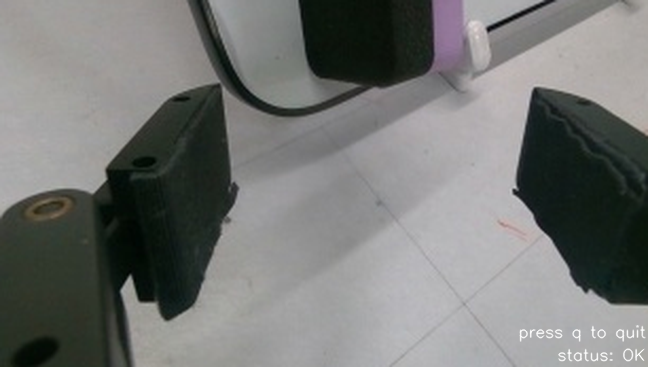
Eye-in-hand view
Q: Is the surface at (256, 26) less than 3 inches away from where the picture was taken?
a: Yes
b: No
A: b
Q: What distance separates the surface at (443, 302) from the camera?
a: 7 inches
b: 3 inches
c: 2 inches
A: a
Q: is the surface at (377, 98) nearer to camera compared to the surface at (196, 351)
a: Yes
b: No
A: b
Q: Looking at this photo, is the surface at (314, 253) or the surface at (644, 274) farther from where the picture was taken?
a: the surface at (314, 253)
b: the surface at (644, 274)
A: a
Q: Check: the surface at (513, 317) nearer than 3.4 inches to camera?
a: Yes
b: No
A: b
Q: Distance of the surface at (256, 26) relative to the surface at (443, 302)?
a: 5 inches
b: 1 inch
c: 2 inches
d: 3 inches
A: a
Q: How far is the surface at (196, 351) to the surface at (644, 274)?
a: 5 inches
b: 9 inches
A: a
